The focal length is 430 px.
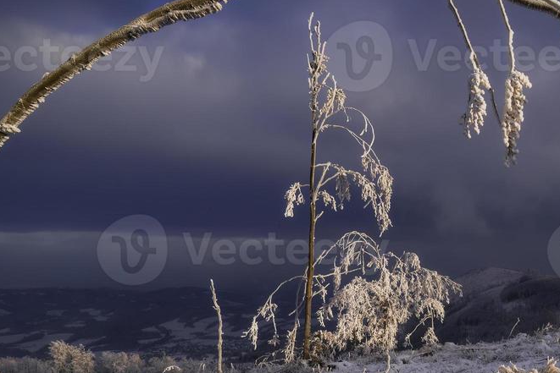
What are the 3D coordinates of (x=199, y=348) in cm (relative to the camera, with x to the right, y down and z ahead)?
(-1011, 2278, 6227)

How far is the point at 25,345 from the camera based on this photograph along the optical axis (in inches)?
3464

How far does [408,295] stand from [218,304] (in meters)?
7.24

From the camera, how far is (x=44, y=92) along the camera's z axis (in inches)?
180

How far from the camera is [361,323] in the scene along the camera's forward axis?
10.4 meters

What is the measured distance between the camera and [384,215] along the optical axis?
11.4m

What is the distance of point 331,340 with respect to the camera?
10.9 m

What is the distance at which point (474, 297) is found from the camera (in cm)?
5424

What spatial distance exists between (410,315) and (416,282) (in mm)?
886

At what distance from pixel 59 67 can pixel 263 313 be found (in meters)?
8.46

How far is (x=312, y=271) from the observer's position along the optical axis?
39.0ft

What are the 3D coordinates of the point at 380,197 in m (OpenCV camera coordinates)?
(2.77, 0.32, 11.40)

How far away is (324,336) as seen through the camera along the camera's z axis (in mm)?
11133

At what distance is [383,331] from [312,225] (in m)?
3.56

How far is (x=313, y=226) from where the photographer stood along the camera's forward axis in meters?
12.1

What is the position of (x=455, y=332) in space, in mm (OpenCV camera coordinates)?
(19725, 16496, 43662)
